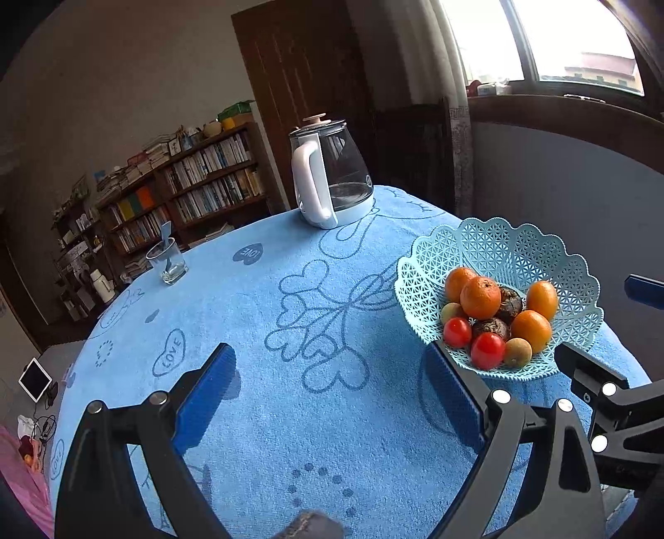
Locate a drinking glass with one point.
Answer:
[167,261]

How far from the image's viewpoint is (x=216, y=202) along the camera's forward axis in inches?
67.41

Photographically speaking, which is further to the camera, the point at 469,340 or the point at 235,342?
the point at 235,342

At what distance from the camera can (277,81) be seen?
1416 millimetres

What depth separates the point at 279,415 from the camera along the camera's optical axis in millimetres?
197

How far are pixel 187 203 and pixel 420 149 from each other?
1650 mm

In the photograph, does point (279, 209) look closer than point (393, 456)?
No

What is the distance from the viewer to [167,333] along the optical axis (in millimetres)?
321

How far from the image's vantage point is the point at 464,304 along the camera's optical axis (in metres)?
0.201

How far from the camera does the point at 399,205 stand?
18.39 inches

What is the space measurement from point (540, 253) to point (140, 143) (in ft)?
7.853

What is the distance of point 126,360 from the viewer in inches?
11.20

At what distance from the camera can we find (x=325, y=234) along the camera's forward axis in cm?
44.1

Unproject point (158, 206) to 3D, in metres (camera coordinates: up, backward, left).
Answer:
(0.539, -1.659, 1.366)

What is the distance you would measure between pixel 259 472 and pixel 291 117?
1.930 m

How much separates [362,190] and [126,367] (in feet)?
1.637

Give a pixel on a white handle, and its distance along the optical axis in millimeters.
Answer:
(304, 177), 360 millimeters

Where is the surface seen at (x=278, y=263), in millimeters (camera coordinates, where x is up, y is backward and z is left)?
(15, -402, 81)
